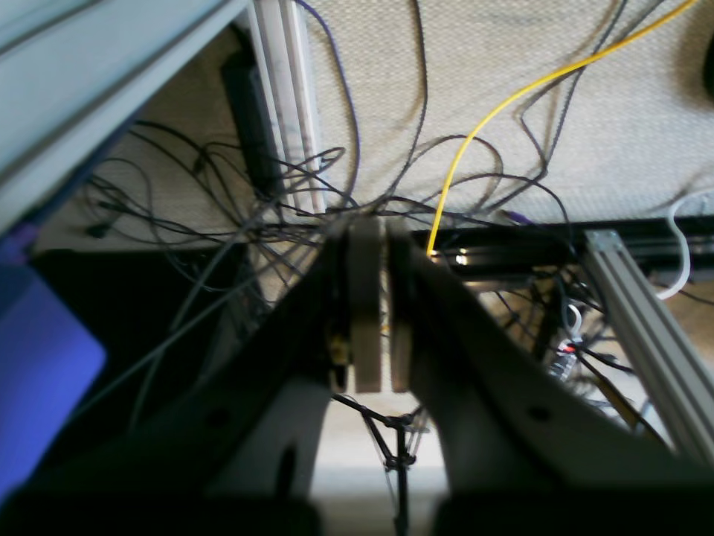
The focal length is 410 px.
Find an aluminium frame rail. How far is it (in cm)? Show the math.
Position in the image: (654, 350)
Endpoints: (654, 404), (705, 370)
Apparent size = √((705 - 654)² + (404 - 370)²) = 61 px
Real size ≈ 8.4 cm
Depth = focal length · real size / apparent size = 410 · 8.4 / 61 = 56.5 cm
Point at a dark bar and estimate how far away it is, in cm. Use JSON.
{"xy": [646, 238], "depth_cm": 73.0}
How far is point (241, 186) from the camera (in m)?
0.674
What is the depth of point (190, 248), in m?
0.760
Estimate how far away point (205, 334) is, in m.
0.654
